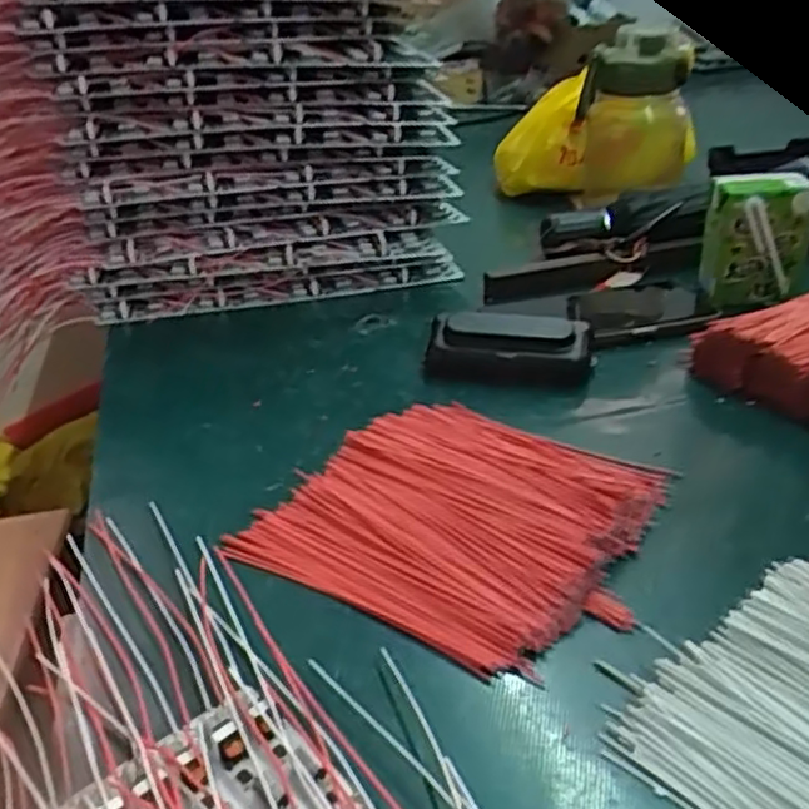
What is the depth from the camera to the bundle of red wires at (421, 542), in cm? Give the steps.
Edges: (224, 551), (670, 477)
True size across the view ≈ 22.1 cm
Apparent size = √((670 - 224)² + (551 - 477)²) = 452 px
Focal length ≈ 840 px
Distance from the camera = focal length × true size / apparent size = 840 × 22.1 / 452 = 41.1 cm
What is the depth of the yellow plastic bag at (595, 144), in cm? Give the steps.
Edges: (497, 146), (696, 155)
True size across the view ≈ 19.5 cm
Apparent size = √((696 - 497)² + (155 - 146)²) = 199 px
Distance from the camera = focal length × true size / apparent size = 840 × 19.5 / 199 = 82.3 cm
